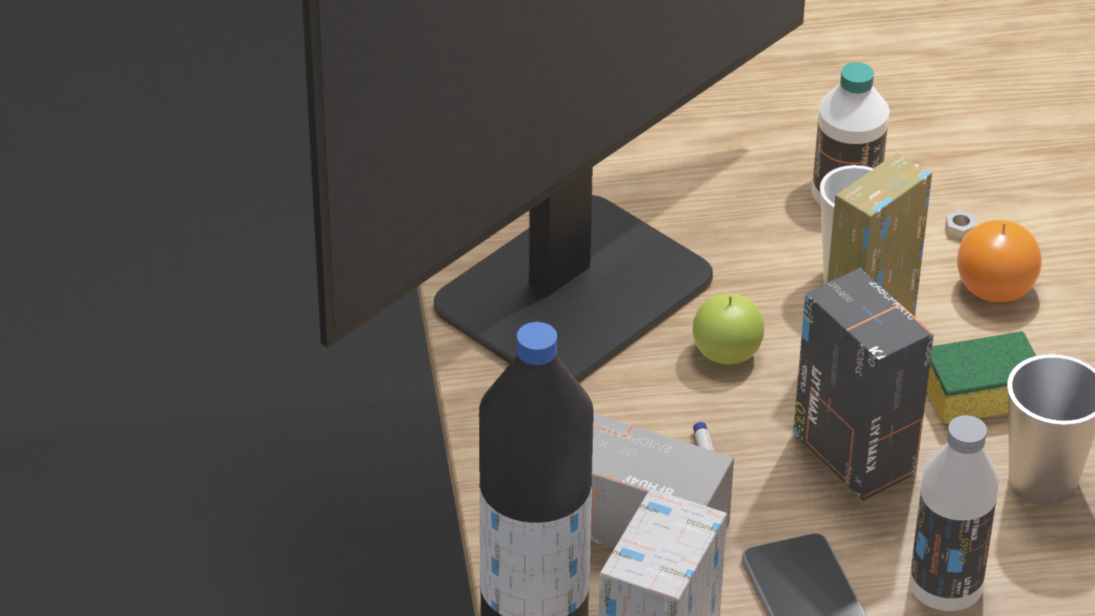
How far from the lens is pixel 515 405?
2.361 metres

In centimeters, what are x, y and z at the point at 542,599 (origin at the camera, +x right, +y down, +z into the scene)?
(-0.4, 23.0, 247.7)

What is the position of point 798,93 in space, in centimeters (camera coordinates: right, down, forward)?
(24.5, -20.9, 306.2)

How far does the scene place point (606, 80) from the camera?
2706mm

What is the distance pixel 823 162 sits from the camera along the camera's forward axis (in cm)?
290.3

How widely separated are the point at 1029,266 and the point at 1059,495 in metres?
0.250

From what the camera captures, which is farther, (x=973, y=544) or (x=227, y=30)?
(x=227, y=30)

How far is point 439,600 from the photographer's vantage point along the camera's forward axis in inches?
139.16

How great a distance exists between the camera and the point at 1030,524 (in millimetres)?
2635

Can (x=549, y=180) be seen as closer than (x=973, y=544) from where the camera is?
No

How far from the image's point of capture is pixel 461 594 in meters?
3.542

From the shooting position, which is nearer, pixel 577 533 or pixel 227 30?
pixel 577 533

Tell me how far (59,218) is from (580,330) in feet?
4.564

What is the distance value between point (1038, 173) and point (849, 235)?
1.149ft

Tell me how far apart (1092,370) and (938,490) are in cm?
21.8

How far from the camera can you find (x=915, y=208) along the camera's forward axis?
2.720 metres

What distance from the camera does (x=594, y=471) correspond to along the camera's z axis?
8.415ft

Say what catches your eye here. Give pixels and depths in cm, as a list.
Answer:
- monitor (501, 145): 263.2 cm
- bottle (955, 519): 249.1 cm
